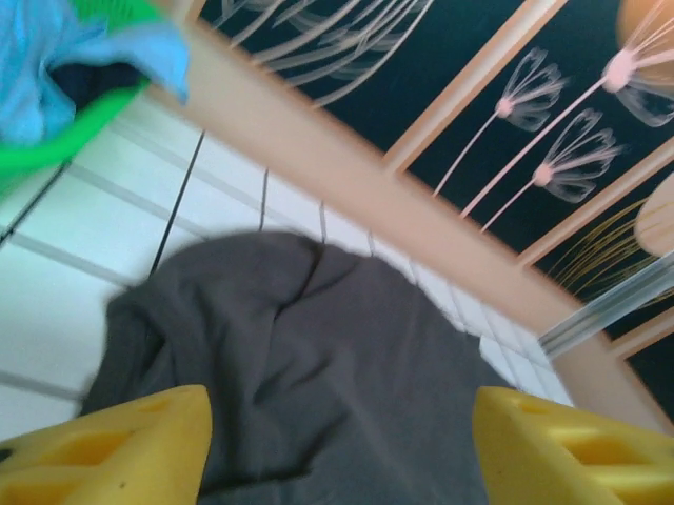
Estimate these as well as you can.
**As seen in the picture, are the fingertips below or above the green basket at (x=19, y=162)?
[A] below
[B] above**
[A]

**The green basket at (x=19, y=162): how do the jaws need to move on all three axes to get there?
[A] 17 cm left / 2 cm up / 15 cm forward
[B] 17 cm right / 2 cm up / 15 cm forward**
[A]

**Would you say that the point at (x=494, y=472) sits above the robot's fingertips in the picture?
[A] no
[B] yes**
[A]

